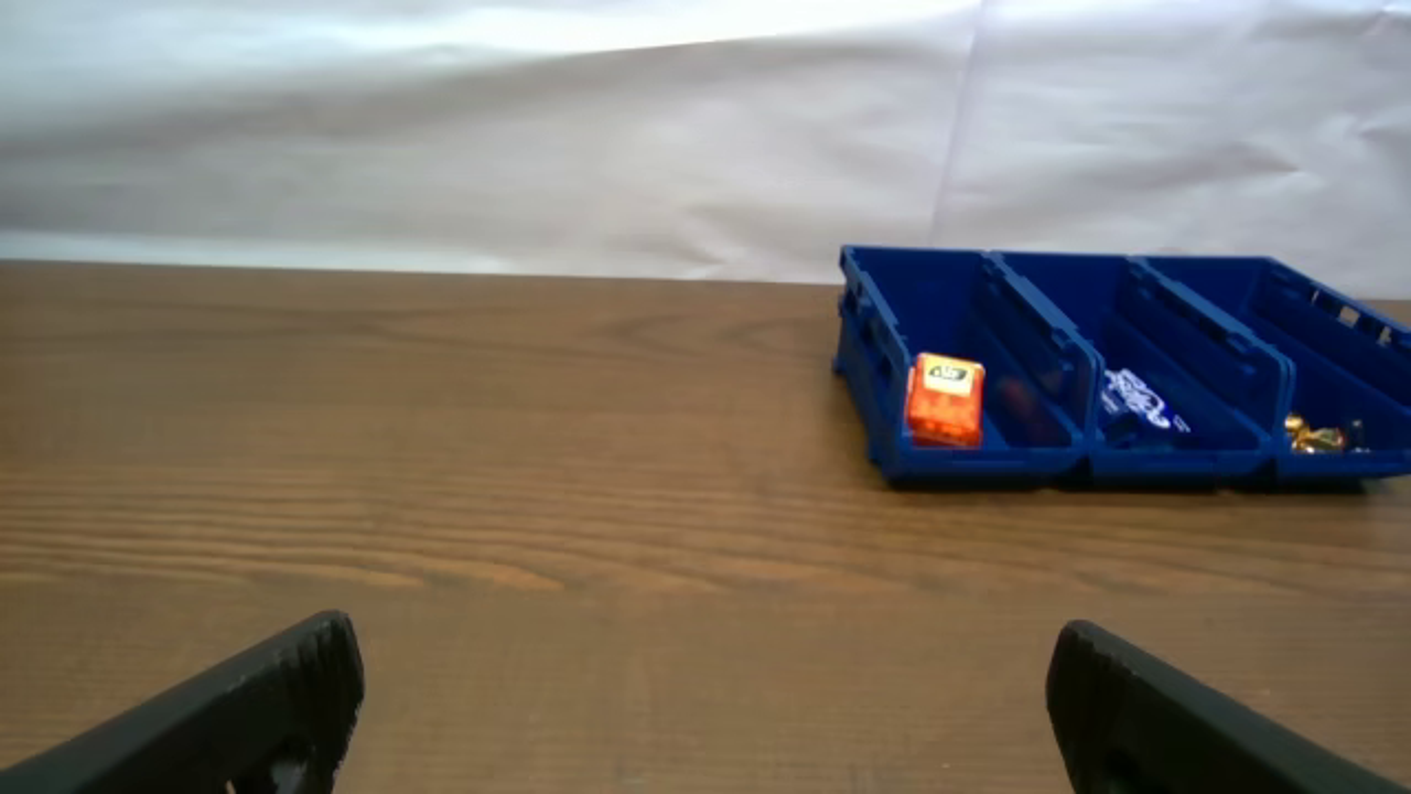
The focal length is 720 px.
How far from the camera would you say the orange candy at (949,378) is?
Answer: 397 millimeters
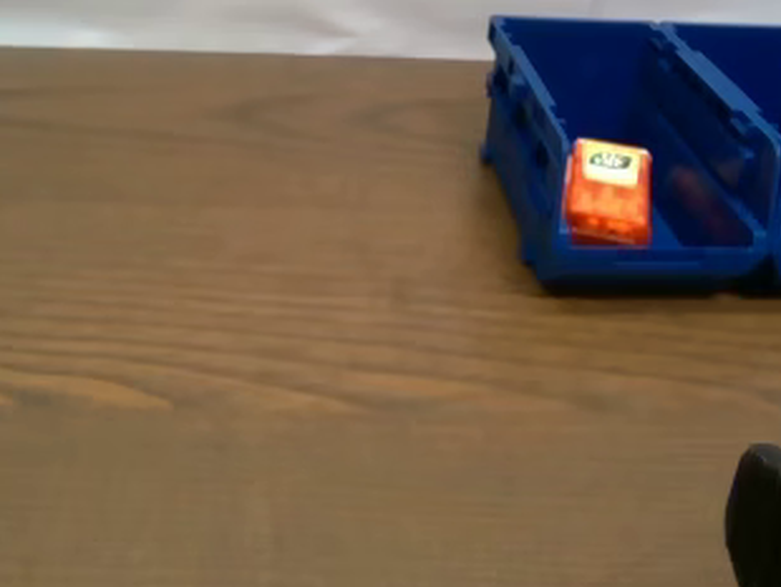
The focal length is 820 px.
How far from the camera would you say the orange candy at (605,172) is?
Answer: 394 millimeters
